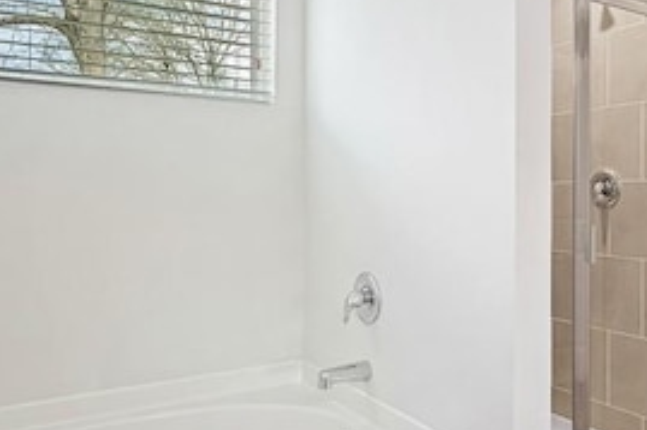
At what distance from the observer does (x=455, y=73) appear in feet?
5.39

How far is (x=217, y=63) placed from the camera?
240cm

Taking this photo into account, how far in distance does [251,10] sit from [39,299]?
125cm

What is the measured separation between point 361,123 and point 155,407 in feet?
3.88

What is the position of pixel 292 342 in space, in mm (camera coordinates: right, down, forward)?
(-105, 491, 2520)

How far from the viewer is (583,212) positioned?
6.94 ft

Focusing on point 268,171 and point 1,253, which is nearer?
point 1,253

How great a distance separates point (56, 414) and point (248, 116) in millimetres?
1177

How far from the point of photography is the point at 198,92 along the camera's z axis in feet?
7.61

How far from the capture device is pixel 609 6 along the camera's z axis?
2256 millimetres

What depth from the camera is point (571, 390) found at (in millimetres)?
2161

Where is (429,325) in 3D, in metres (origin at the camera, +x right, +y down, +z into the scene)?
(0.30, 0.30, 1.76)

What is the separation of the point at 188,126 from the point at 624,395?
1977mm

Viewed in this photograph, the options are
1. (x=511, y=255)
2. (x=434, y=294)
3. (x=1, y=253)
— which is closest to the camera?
(x=511, y=255)

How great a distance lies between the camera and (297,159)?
2.50m

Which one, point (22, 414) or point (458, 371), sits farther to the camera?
point (22, 414)

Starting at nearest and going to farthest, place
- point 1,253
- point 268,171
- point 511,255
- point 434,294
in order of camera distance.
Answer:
point 511,255
point 434,294
point 1,253
point 268,171

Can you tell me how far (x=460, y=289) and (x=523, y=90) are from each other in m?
0.53

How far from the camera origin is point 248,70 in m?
2.46

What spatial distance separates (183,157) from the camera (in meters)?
2.32

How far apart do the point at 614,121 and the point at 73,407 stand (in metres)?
2.22

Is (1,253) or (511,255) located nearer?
(511,255)

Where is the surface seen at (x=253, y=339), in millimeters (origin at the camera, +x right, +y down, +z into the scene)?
(-244, 464, 2448)
